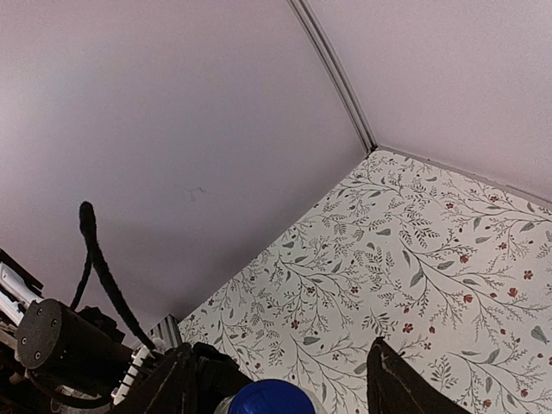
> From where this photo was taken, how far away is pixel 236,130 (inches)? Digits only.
25.4
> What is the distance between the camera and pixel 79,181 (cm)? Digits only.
52.1
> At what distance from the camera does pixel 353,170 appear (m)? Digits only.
0.752
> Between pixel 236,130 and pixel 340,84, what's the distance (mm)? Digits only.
296
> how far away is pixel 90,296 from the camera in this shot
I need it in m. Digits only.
0.605
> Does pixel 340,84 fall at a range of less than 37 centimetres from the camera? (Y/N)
N
